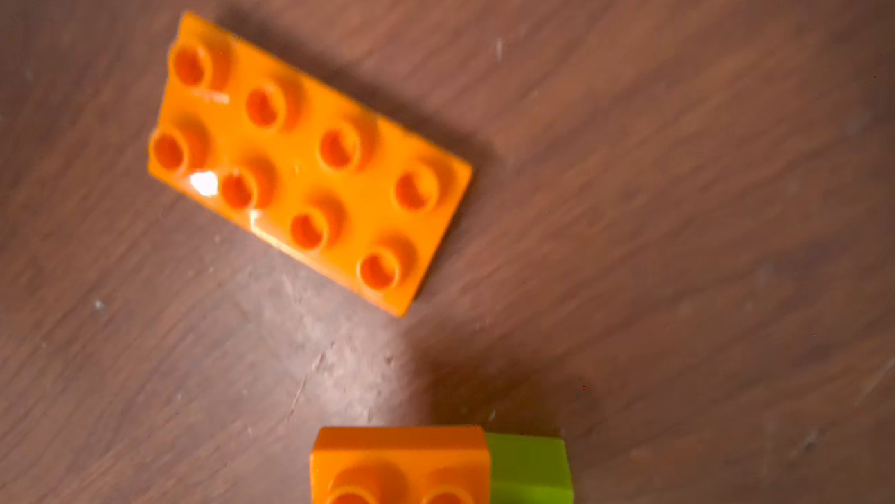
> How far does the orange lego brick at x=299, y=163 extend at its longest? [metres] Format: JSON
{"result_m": 0.06}
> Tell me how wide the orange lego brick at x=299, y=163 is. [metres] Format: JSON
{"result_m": 0.03}
